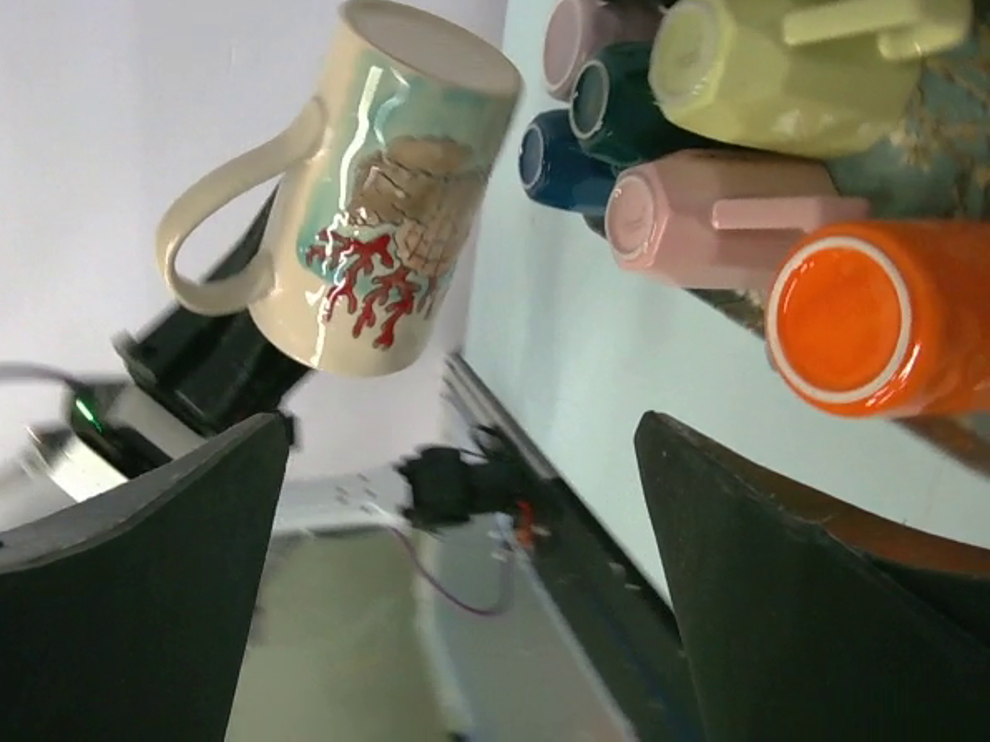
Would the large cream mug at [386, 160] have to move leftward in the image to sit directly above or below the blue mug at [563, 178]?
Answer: no
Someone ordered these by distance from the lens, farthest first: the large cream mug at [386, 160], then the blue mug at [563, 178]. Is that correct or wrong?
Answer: wrong
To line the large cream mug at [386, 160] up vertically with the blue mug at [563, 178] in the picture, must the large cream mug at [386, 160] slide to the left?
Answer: no
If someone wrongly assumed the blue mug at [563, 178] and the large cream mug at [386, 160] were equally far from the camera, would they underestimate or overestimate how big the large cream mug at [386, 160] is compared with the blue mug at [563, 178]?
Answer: overestimate
